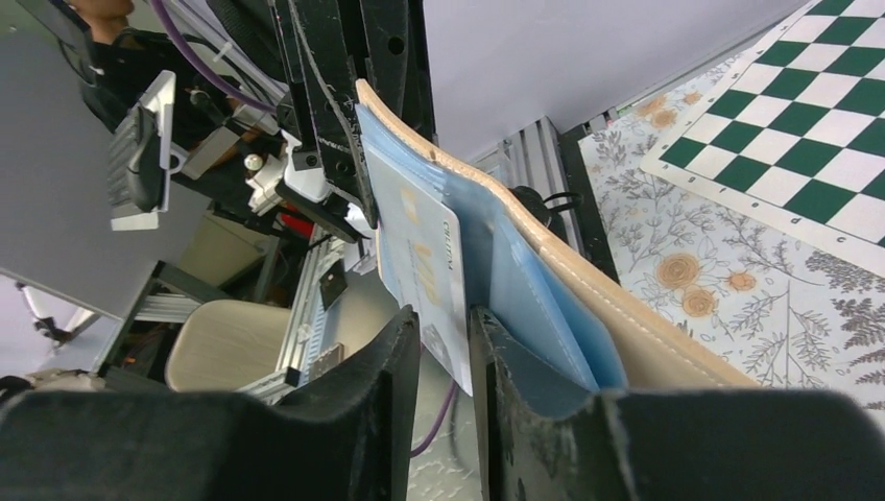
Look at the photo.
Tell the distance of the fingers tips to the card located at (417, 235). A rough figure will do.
Roughly 1 inch.
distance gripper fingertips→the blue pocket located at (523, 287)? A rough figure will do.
Roughly 2 inches.
